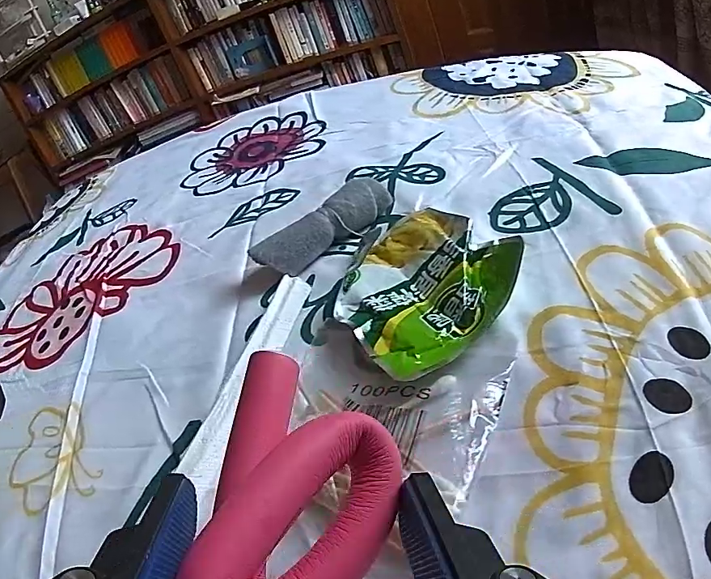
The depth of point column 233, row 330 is 26.0 cm.
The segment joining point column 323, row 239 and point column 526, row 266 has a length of 11.2 cm.
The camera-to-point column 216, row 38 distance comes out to 168.4 cm.
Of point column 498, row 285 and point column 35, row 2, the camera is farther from point column 35, row 2.
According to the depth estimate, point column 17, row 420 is 25.5 cm from the camera.
